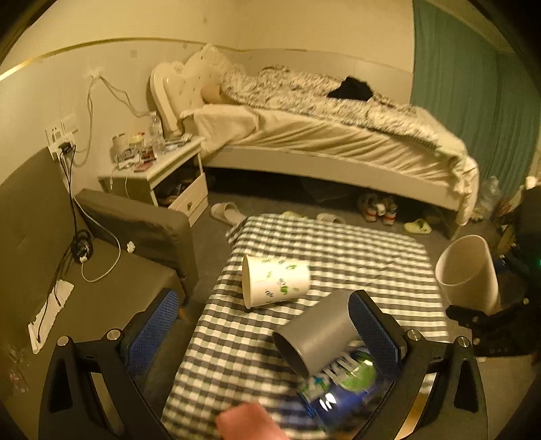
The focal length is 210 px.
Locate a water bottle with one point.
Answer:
(342, 386)

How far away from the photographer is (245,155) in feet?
3.693

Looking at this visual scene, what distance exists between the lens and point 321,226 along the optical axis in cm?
40.5

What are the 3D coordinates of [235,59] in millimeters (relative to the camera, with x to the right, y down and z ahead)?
(-309, -1990, 1775)

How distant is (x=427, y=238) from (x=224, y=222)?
1350 millimetres

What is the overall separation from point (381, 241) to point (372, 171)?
0.786 m

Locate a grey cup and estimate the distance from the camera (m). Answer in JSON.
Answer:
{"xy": [318, 332], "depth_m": 0.190}

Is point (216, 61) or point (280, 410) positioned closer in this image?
point (280, 410)

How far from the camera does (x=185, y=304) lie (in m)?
0.802

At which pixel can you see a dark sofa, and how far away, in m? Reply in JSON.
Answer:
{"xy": [88, 270], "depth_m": 0.543}

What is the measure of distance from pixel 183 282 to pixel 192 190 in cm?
61.8

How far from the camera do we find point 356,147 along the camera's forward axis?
953mm

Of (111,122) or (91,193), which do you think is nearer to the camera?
(91,193)

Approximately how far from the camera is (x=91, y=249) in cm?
59.9

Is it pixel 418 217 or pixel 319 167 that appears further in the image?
pixel 418 217

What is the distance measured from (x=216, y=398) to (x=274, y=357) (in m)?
0.090

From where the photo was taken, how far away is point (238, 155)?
1136 millimetres

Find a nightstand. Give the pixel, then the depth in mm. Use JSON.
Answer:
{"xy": [159, 169], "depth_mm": 762}

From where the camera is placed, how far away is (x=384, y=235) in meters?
0.386

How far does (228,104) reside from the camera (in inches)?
46.01

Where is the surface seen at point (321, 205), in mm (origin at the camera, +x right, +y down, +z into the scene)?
(393, -177, 1343)
